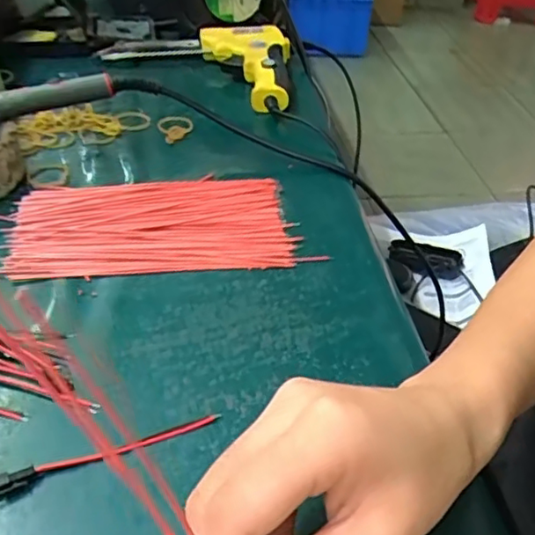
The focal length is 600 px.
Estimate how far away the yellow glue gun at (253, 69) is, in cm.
59.1
